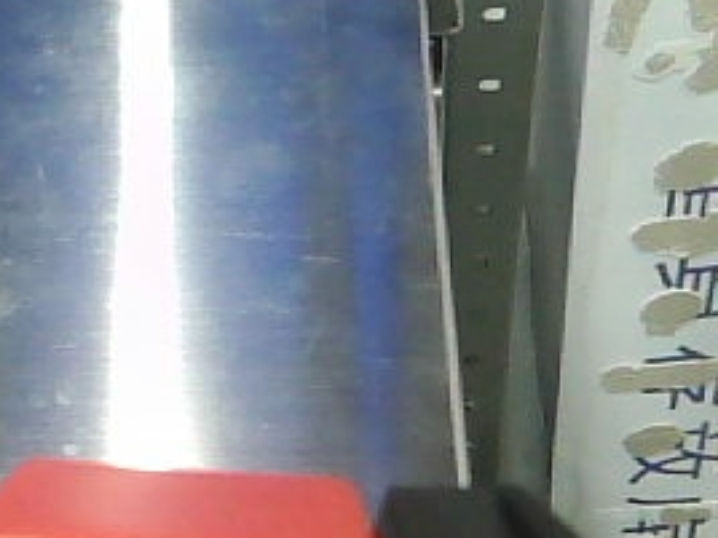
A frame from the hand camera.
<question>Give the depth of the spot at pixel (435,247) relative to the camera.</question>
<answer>36.3 cm</answer>
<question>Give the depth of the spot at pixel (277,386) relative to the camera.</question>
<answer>33.2 cm</answer>
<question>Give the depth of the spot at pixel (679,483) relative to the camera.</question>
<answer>110.9 cm</answer>
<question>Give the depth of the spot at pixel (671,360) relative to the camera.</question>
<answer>100.5 cm</answer>
